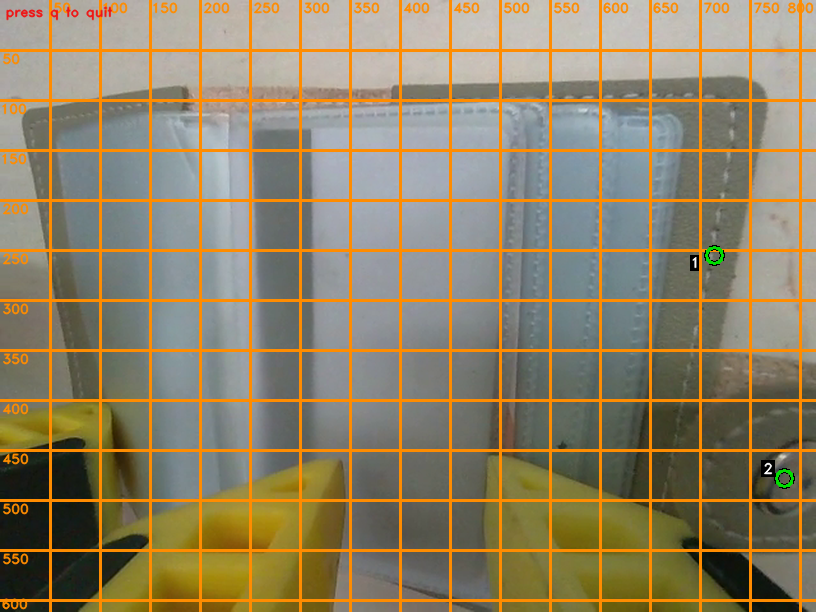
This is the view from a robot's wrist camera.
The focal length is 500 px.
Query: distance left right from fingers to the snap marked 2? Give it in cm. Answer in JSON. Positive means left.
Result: {"left_cm": -4.7}
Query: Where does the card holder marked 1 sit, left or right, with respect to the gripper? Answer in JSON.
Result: {"value": "right"}
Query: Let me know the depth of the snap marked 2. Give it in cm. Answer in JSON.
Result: {"value_cm": 6.3}
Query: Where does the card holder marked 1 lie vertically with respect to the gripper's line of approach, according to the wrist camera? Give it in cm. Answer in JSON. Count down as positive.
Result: {"down_cm": -4.4}
